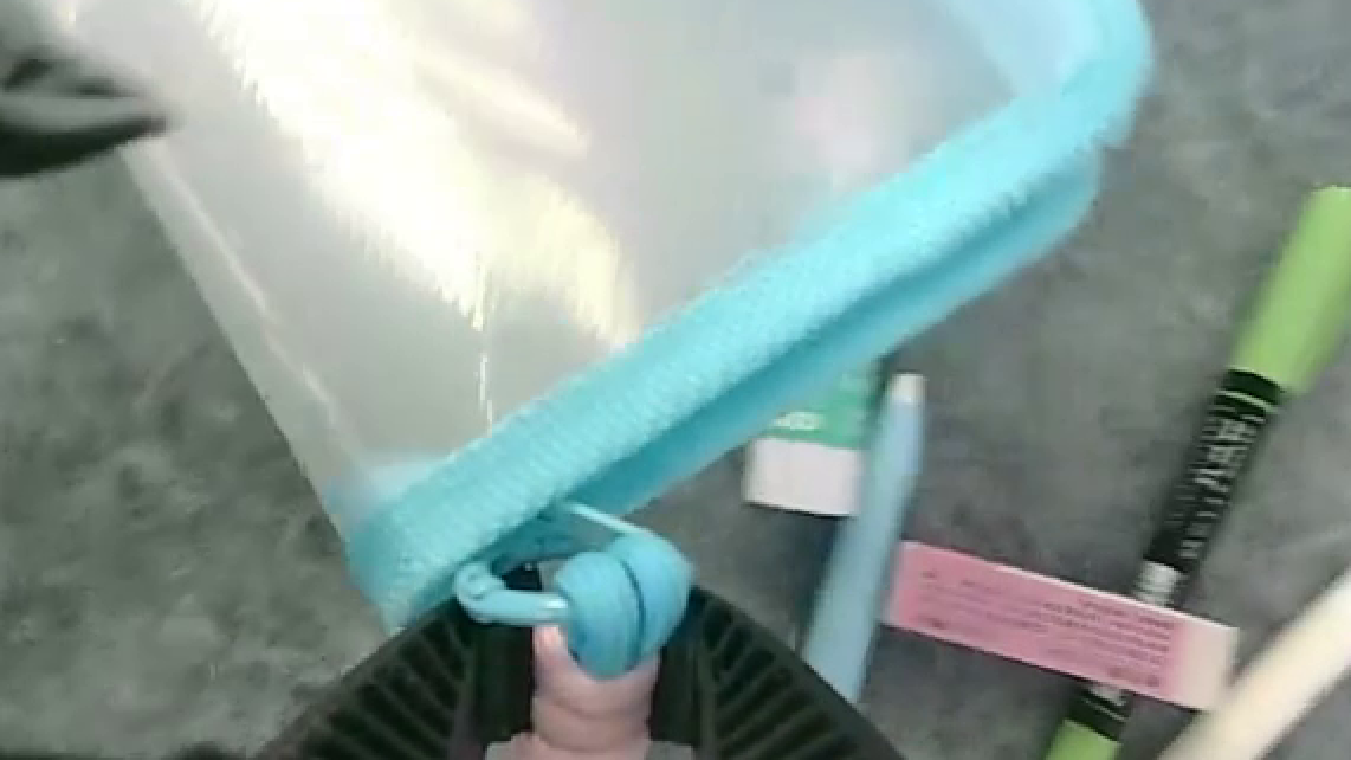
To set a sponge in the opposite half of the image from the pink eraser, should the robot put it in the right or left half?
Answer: left
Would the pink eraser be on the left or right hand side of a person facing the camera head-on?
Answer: left
